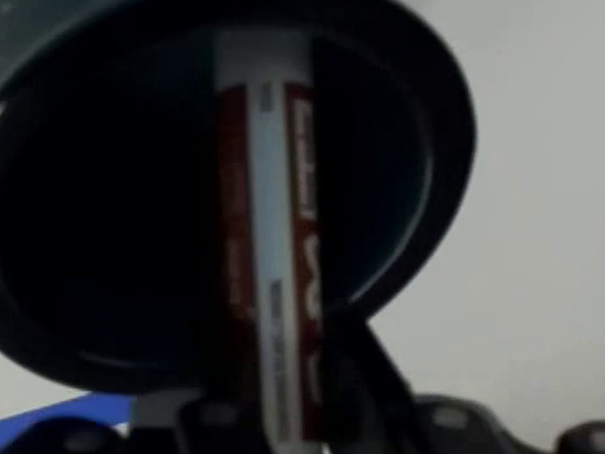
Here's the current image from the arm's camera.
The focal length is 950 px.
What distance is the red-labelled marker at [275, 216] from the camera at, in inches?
6.4 inches
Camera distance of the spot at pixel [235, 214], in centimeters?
16.5 centimeters
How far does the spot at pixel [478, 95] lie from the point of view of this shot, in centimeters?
31.4 centimeters
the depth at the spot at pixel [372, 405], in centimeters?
14.2 centimeters
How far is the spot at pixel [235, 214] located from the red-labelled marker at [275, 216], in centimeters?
0.7 centimeters
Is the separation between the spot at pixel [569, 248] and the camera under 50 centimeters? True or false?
True
